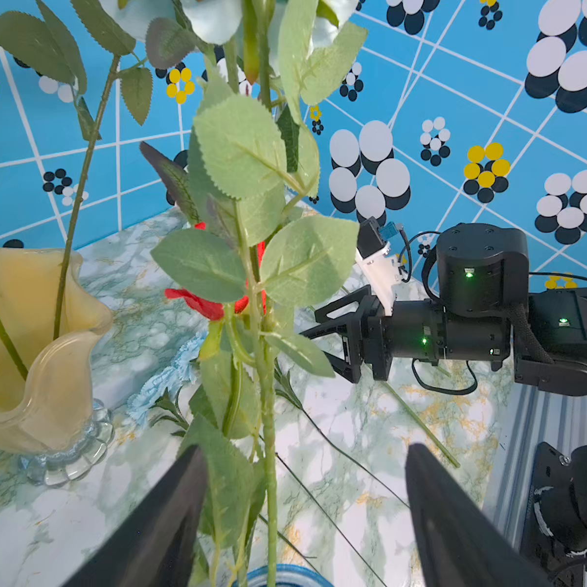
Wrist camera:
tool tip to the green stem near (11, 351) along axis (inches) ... 6
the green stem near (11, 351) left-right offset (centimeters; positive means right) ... -25
